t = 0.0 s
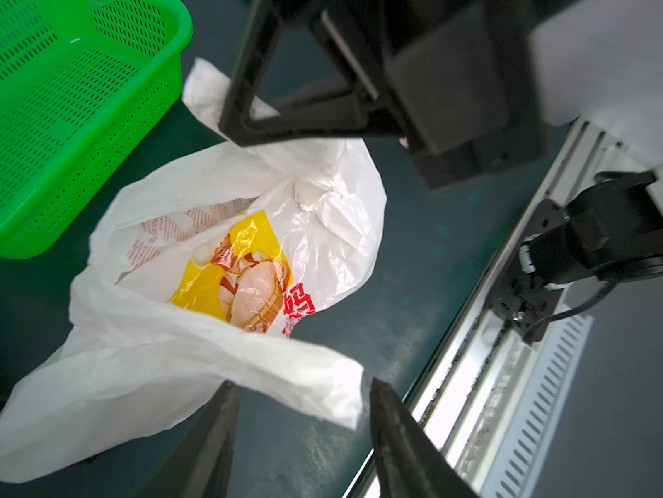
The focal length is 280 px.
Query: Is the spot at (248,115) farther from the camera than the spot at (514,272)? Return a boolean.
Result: false
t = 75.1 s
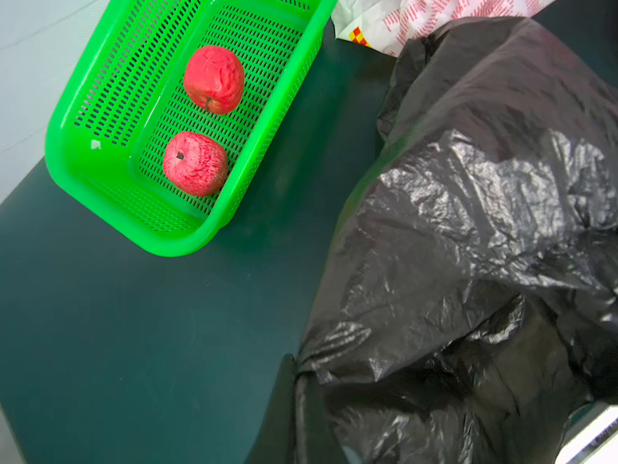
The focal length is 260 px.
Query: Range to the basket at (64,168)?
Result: 0.281m
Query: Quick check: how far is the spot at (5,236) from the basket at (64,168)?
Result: 0.286m
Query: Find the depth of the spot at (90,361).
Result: 0.370m
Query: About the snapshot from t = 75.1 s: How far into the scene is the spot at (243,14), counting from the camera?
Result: 0.361m
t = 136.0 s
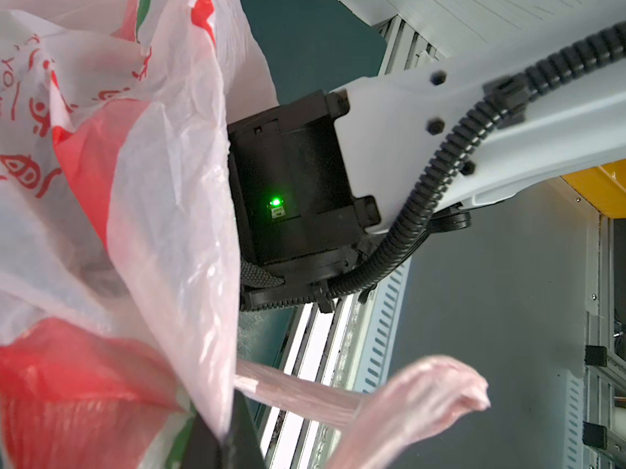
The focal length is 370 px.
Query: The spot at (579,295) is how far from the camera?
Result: 0.753m
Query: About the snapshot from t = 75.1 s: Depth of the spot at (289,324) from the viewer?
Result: 0.326m
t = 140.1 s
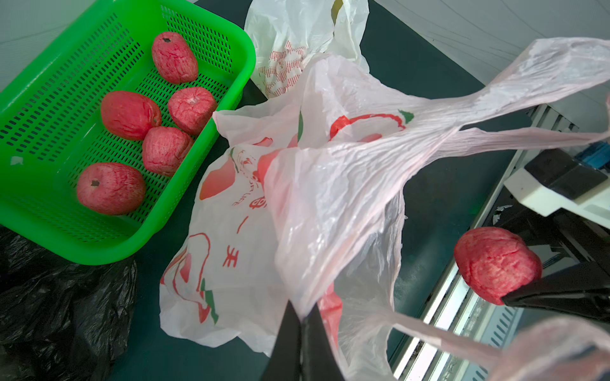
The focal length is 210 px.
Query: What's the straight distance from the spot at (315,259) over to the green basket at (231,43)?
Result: 0.388m
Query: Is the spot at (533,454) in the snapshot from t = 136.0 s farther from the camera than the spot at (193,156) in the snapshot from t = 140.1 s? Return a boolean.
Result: true
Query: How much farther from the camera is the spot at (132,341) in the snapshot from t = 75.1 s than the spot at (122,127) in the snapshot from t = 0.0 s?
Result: 0.075m
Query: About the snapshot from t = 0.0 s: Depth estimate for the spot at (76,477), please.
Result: 0.232m
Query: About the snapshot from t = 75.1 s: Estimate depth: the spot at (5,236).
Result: 0.418m
